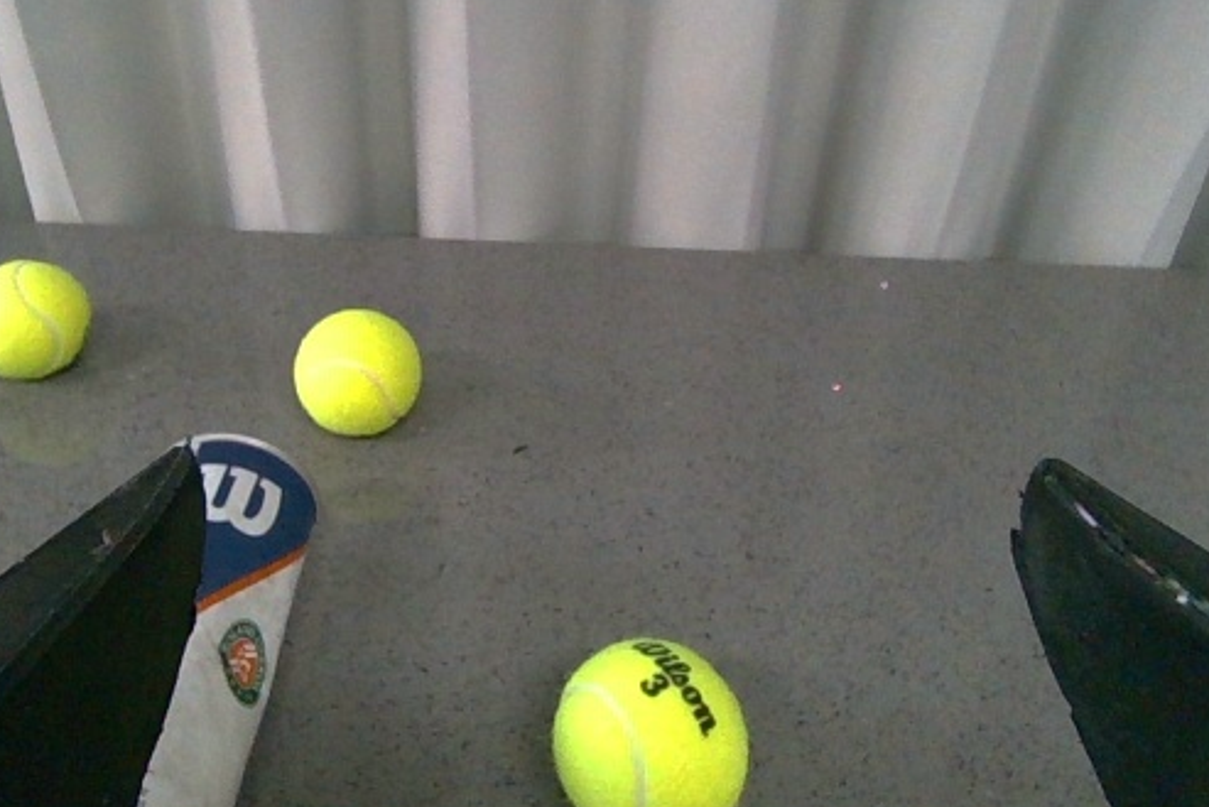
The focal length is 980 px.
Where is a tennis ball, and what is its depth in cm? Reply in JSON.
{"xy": [651, 737], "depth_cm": 31.4}
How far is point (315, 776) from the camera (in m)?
0.364
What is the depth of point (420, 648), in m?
0.413
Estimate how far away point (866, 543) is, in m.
0.469
